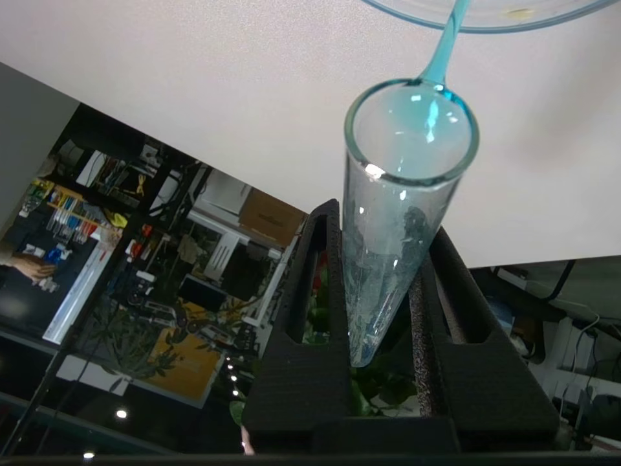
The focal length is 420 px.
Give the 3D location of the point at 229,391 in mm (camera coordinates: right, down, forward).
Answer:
(-628, 1237, 3311)

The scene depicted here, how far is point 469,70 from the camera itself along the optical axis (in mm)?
161

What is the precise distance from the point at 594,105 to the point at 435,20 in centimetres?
9.3

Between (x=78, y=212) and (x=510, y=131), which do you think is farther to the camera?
(x=78, y=212)

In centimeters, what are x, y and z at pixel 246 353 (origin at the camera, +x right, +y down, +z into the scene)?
(-44.5, 84.5, 296.3)

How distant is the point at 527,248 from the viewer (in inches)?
11.71

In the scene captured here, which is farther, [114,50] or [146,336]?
[146,336]

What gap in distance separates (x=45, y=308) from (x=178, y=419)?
1279 millimetres

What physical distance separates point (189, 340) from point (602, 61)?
3.408 m

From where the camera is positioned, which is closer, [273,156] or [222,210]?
[273,156]

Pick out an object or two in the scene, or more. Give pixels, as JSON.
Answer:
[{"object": "beaker", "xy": [490, 30]}, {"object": "thin cyan stream", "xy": [446, 45]}]

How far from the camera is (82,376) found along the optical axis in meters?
3.063

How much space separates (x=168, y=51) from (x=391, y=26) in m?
0.160

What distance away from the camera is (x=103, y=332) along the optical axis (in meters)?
3.096

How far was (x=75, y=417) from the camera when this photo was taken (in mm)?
3032

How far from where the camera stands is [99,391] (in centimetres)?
308.7

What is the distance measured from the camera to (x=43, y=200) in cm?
214.8

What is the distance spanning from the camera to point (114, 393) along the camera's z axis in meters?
3.112
